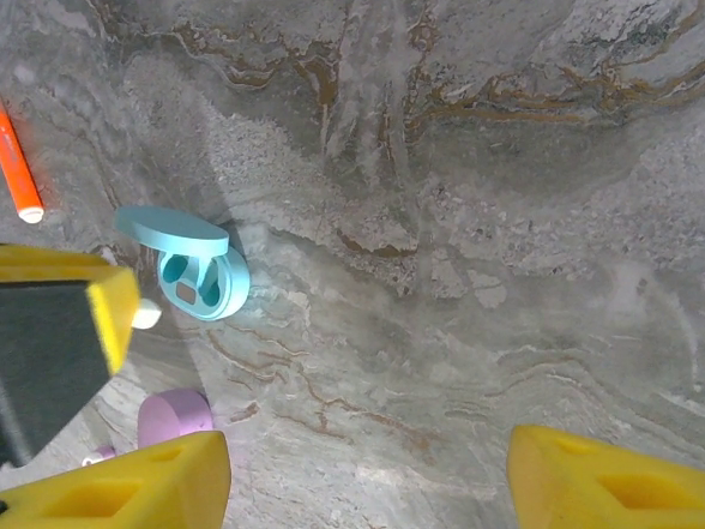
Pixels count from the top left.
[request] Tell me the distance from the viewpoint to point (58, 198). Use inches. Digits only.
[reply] 13.7
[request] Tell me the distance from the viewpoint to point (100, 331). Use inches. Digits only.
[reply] 6.0
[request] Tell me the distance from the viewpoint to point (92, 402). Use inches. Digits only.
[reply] 13.2
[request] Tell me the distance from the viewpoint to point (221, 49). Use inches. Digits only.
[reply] 9.8
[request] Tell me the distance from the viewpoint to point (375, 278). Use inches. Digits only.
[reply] 7.9
